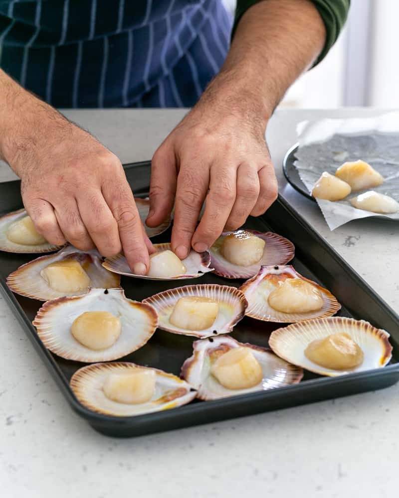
Find out if the fluted scallop shell at x=323, y=328 is farther than 100 cm from the camera
(Y/N)
N
Find out if pixel x=315, y=17 is farther than 50 cm from the camera
(Y/N)
Y
Find out if pixel x=12, y=9 is farther than 200 cm from the camera
(Y/N)
N
